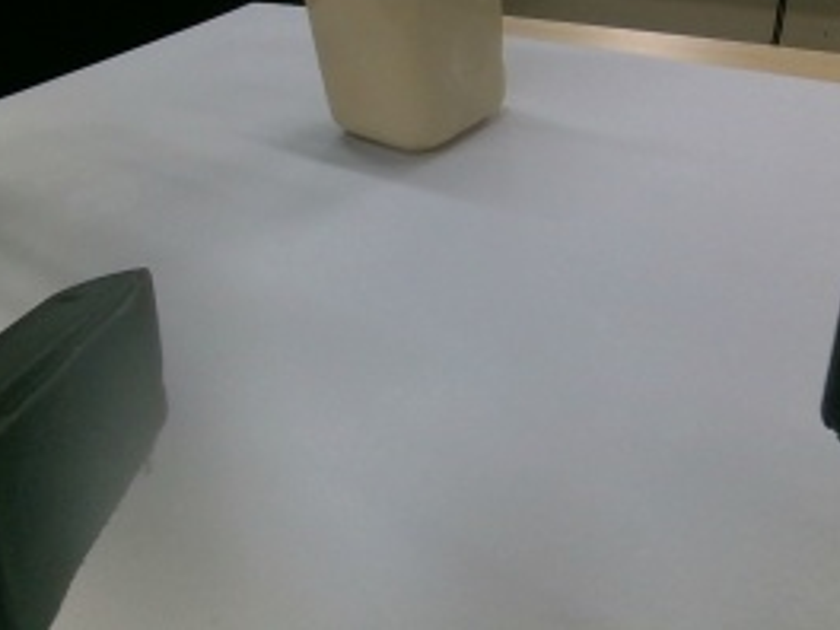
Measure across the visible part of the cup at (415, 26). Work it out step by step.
Physical size ≈ 9.6 cm
Edge pixels: (317, 39), (500, 16)
Size in pixels = sqrt((500 - 317)^2 + (39 - 16)^2) = 184 px
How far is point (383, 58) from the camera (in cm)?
34.0
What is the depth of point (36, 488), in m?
0.064
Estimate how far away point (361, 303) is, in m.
0.272
